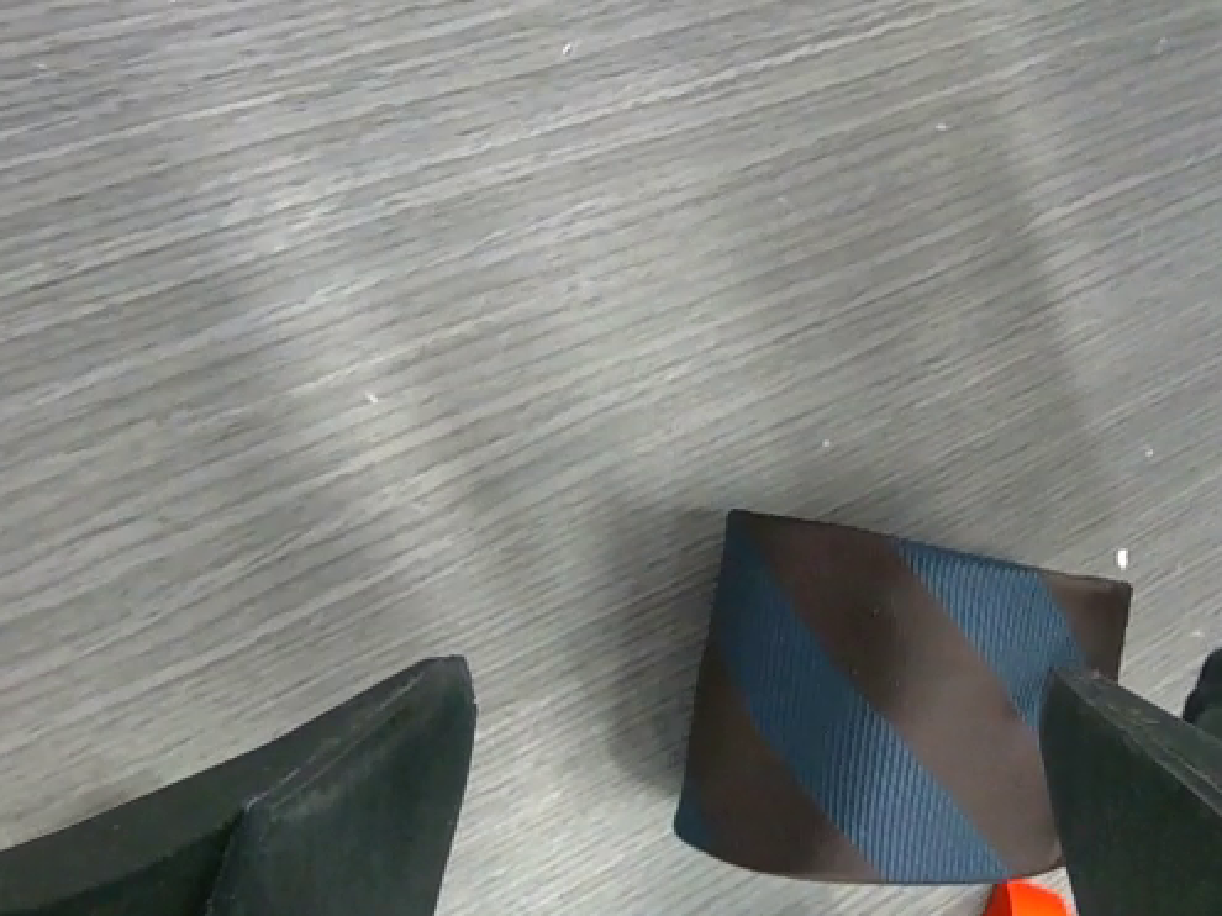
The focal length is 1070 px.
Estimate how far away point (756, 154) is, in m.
0.227
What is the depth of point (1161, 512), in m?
0.290
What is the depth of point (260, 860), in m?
0.088
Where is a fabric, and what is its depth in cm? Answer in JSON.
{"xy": [889, 645], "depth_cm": 18.9}
